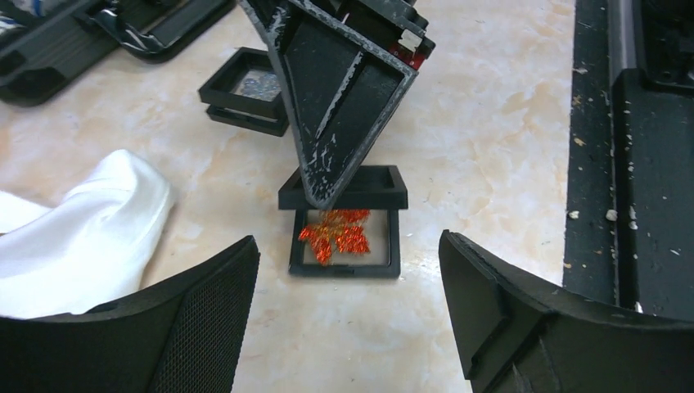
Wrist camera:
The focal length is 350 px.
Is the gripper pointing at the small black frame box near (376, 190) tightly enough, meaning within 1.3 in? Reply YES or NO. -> YES
